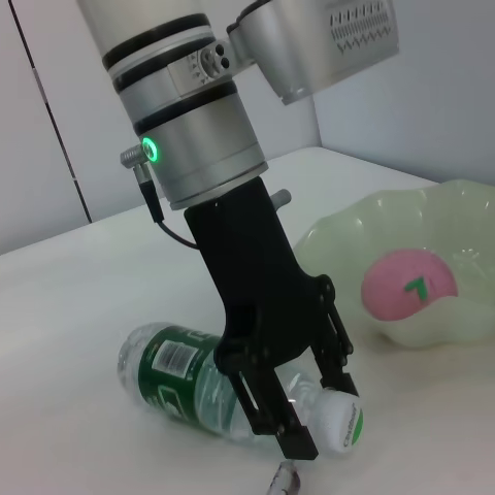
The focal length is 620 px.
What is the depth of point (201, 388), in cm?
38.8
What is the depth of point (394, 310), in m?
0.444
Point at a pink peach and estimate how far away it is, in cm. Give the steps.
Position in the image: (408, 295)
Edge pixels: (362, 301), (446, 264)
Span in pixels = √((446 − 362)² + (301 − 264)²) = 92 px
True span ≈ 6.5 cm
Distance = focal length × true span ÷ span in pixels = 620 × 6.5 ÷ 92 = 43.8 cm
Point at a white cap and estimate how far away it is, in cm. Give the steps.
Position in the image: (342, 424)
Edge pixels: (329, 454), (343, 392)
Span in pixels = √((343 − 329)² + (454 − 392)²) = 64 px
True span ≈ 3.6 cm
Distance = focal length × true span ÷ span in pixels = 620 × 3.6 ÷ 64 = 34.9 cm
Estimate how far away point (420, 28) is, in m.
0.679
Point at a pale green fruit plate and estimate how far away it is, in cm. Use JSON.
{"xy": [480, 212], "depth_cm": 54.1}
